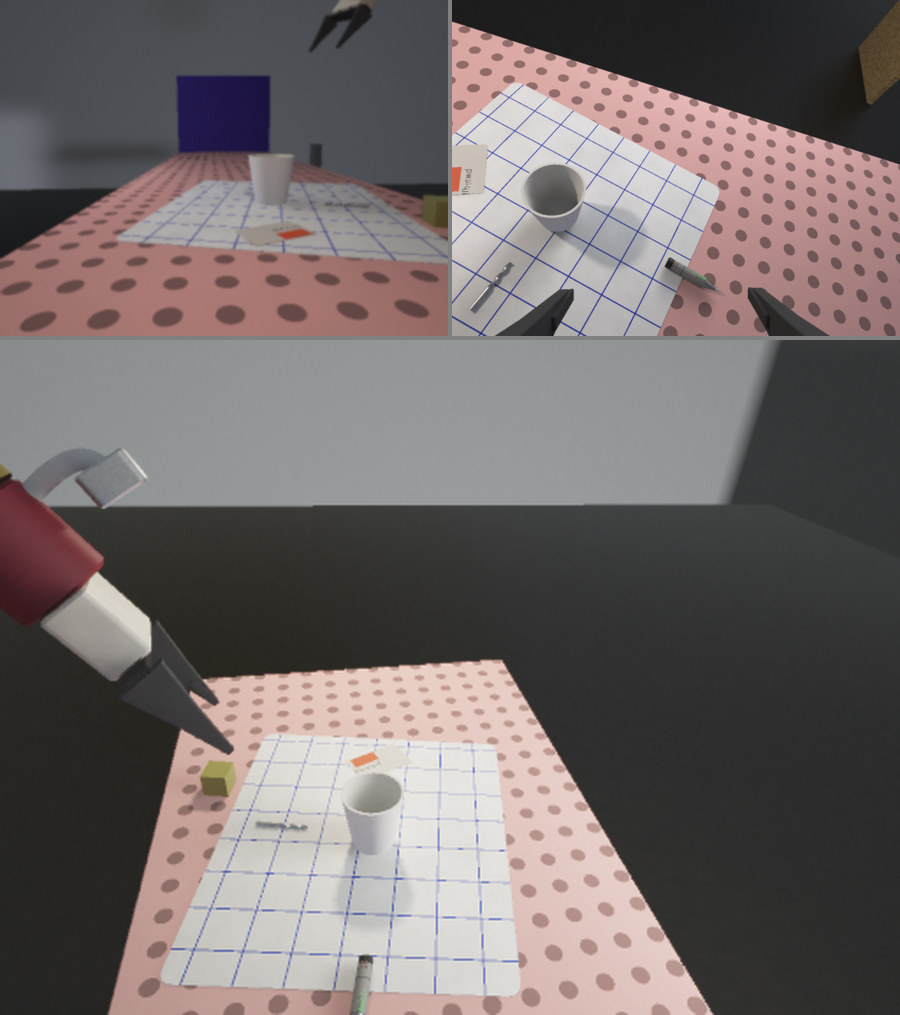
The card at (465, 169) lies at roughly 0.483 meters from the camera.
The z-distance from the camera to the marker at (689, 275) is 0.465 meters.
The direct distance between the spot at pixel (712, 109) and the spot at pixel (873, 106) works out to 1.939 meters.
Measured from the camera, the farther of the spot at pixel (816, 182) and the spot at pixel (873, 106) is the spot at pixel (873, 106).
